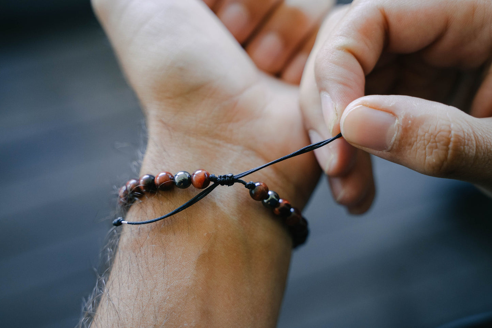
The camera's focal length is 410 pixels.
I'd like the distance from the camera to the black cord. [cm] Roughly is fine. ~14 cm
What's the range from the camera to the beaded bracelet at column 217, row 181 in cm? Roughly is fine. ~14 cm
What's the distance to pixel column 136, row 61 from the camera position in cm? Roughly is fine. ~17 cm
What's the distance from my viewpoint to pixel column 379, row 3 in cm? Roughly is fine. ~14 cm
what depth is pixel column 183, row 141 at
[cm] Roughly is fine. ~15 cm
